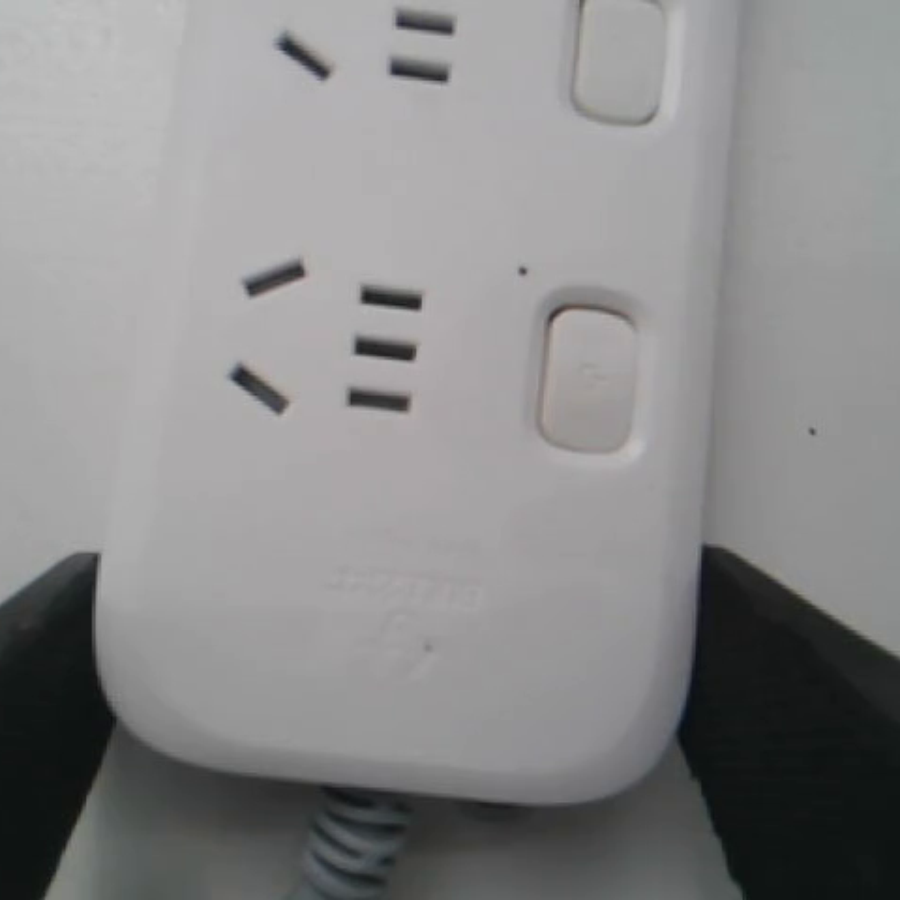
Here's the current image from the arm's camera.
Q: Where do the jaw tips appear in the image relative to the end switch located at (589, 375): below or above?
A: Below.
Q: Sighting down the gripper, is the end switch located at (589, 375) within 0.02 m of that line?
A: No.
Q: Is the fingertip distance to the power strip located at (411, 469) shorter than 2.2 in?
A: Yes.
